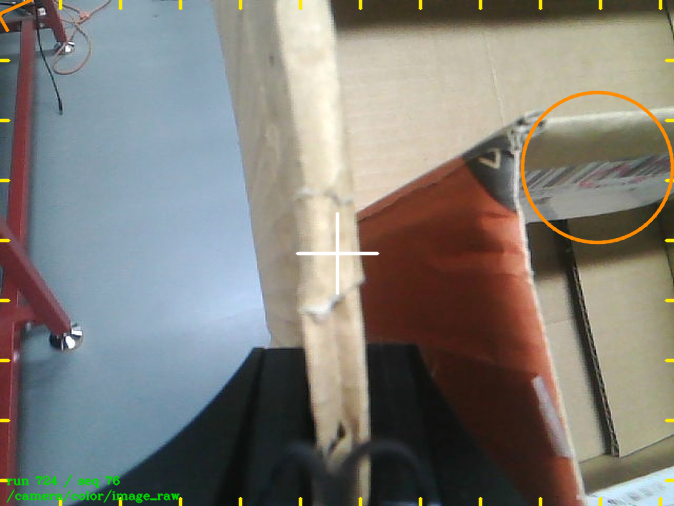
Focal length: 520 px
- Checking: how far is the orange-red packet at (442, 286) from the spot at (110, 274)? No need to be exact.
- about 99 centimeters
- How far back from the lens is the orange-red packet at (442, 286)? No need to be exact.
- about 20 centimeters
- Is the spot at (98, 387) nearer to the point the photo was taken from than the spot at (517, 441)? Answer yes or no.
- no
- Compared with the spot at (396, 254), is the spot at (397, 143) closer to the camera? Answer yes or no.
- no
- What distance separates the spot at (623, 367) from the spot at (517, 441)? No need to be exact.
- about 17 centimeters
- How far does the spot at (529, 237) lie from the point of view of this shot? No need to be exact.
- about 31 centimeters
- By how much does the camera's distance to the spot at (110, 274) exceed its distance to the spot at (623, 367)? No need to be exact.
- about 75 centimeters
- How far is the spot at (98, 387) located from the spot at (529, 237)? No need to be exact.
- about 96 centimeters
